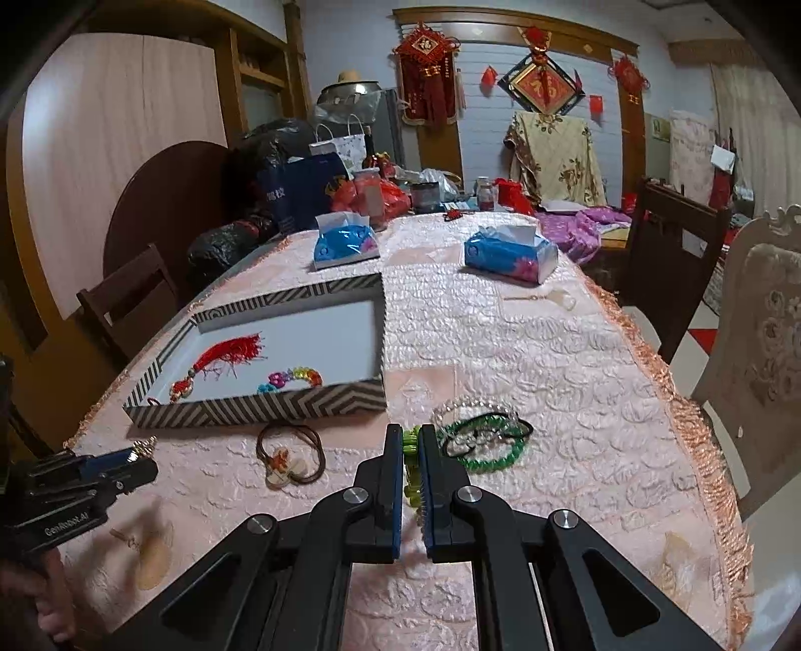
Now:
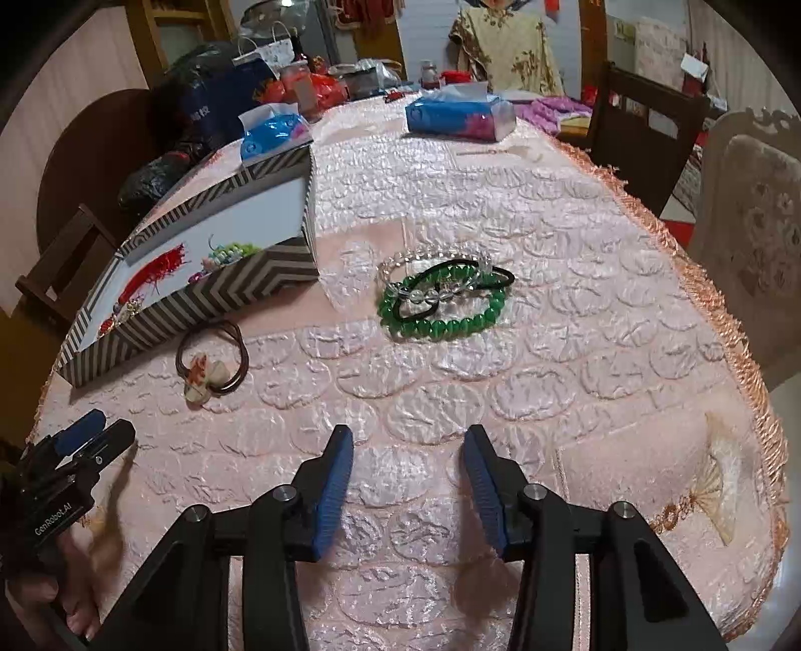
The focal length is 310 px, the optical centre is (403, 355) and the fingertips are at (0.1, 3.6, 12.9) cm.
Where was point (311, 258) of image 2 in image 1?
[384, 394]
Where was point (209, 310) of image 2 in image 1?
[292, 413]
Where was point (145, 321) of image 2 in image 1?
[232, 405]
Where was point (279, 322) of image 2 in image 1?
[352, 439]
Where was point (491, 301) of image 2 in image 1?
[513, 447]
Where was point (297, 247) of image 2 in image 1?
[375, 385]
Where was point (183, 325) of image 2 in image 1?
[266, 418]
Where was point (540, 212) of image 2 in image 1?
[564, 367]
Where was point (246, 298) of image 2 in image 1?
[325, 412]
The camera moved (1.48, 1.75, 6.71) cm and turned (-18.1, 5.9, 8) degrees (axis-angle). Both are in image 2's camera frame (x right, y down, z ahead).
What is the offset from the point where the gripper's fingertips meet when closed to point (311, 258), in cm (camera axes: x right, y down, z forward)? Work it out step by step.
Match in image 1: (384, 394)
Lens distortion: too large to triangulate
Depth ≈ 18.1 cm
Right of the camera ≈ -5.7 cm
Down from the camera ≈ -6.1 cm
From the fingertips = (right, down, depth) − fingertips = (-5.7, -6.1, 18.1) − (0.1, 3.6, 12.9) = (-5.8, -9.7, 5.2) cm
Is that point where the fingertips would close? no
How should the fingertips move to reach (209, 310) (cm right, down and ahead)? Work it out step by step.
Match in image 1: (292, 413)
Lens distortion: too large to triangulate
Depth ≈ 18.7 cm
Right of the camera ≈ -13.7 cm
Down from the camera ≈ -3.2 cm
From the fingertips = (right, down, depth) − fingertips = (-13.7, -3.2, 18.7) − (0.1, 3.6, 12.9) = (-13.8, -6.8, 5.8) cm
Is that point where the fingertips would close? no
